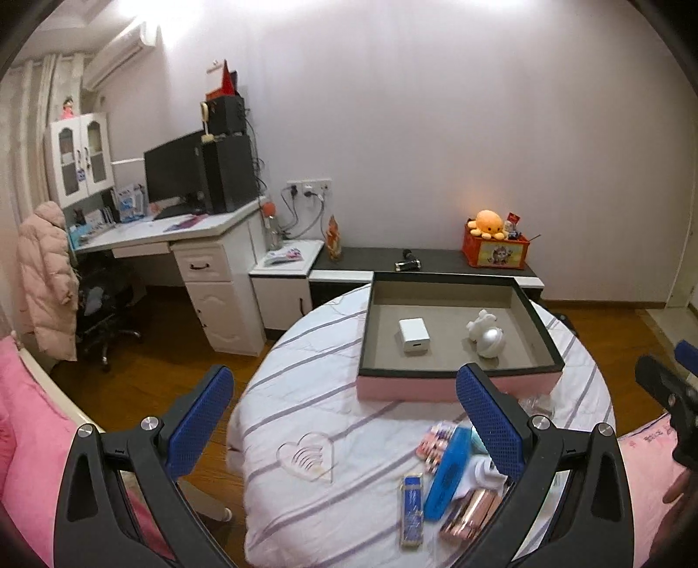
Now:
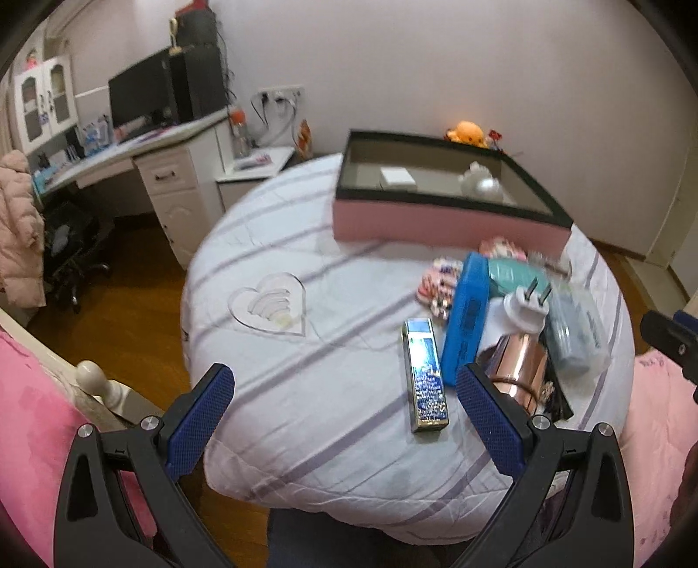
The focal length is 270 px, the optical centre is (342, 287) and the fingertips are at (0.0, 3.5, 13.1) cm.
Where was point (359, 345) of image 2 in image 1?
[370, 490]
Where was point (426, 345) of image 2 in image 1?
[415, 494]
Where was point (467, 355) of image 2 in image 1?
[444, 501]
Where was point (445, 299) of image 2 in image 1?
[435, 459]
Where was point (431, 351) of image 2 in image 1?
[418, 498]
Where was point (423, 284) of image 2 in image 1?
[421, 446]
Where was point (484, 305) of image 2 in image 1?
[462, 466]
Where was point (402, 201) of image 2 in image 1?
[411, 376]
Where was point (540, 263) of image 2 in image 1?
[528, 408]
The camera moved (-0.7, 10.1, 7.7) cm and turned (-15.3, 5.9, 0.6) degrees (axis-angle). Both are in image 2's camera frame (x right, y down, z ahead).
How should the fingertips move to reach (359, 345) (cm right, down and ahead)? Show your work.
In image 1: (370, 490)
Lens distortion: too large to triangulate
Estimated depth ≈ 18.6 cm
Right of the camera = (x - centre x) × depth / focal length = (359 - 342) × 18.6 / 270 = 1.2 cm
Down from the camera = (y - centre y) × depth / focal length = (345 - 287) × 18.6 / 270 = 4.0 cm
Offset = (right, down, depth) - fingertips = (1.2, 4.0, 18.6) - (0.0, 3.5, 13.1) = (1.2, 0.5, 5.5) cm
Between the fingers? no
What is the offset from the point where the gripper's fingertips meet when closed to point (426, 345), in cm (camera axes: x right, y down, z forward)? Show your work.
In image 1: (415, 494)
Lens distortion: too large to triangulate
Estimated depth ≈ 17.1 cm
Right of the camera ≈ 5.6 cm
Down from the camera ≈ 3.9 cm
Offset = (right, down, depth) - fingertips = (5.6, 3.9, 17.1) - (0.0, 3.5, 13.1) = (5.6, 0.4, 4.0) cm
Between the fingers? no
